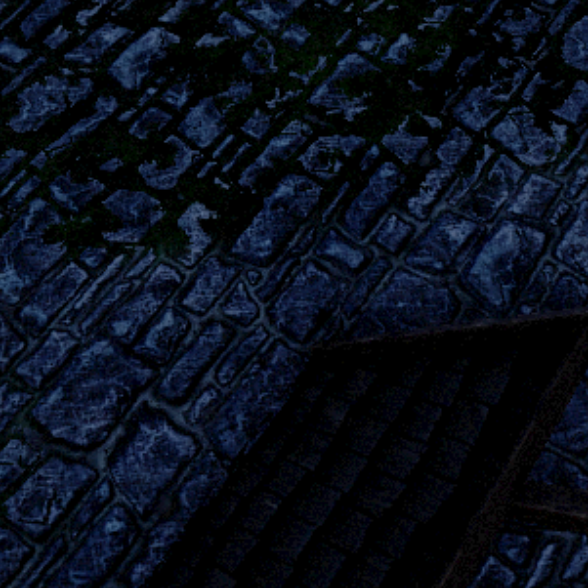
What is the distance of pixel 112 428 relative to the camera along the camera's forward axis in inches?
161

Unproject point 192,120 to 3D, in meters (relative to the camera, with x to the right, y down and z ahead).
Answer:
(-0.92, -1.47, 5.42)

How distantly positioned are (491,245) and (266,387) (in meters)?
2.13

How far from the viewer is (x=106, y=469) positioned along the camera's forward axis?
3.95 metres

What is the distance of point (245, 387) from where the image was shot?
439cm

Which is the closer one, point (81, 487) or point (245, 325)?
point (81, 487)

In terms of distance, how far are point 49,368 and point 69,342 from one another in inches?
9.3

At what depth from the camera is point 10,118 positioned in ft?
16.9

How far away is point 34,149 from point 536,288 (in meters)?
4.11

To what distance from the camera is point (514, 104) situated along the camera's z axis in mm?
5997

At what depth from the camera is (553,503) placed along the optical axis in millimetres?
3440

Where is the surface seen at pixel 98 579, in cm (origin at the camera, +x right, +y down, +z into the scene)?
(-123, 180, 364)

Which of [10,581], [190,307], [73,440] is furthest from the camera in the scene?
[190,307]

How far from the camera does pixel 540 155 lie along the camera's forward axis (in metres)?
5.77

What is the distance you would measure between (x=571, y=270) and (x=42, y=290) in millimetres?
4010

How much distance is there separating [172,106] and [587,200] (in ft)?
11.3

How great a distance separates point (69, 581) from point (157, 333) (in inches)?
70.4

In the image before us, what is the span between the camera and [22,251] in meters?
4.59

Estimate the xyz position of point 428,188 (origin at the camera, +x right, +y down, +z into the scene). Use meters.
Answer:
(1.01, -0.82, 5.44)

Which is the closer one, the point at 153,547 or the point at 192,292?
the point at 153,547

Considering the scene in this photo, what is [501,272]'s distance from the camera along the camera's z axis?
5.17m

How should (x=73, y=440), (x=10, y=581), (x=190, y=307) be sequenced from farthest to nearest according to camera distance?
(x=190, y=307), (x=73, y=440), (x=10, y=581)
